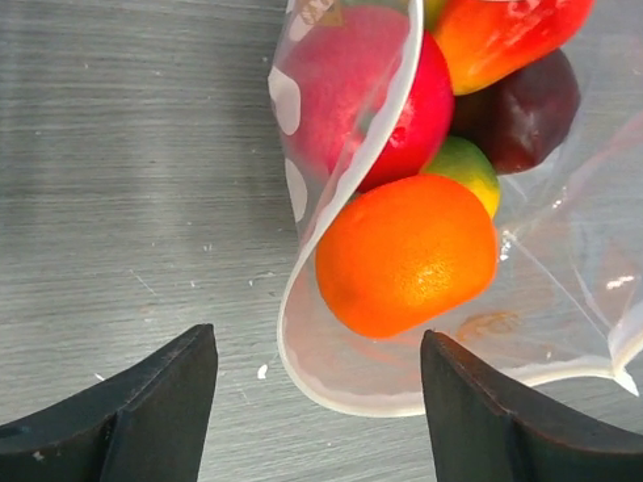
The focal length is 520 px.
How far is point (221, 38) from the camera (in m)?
0.286
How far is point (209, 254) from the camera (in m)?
0.302
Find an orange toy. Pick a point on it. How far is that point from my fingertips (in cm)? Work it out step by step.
Where the fingertips would meet: at (316, 339), depth ≈ 14.9 cm
Orange toy: at (407, 252), depth ≈ 18.9 cm
Ahead = object depth - fingertip depth = 18.9 - 14.9 = 4.0 cm
Right of the fingertips ≈ 3.3 cm
Down from the fingertips ≈ -2.7 cm
Straight-line distance = √(ahead² + right² + down²) = √(4.0² + 3.3² + (-2.7)²) = 5.8 cm
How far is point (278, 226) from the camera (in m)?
0.314
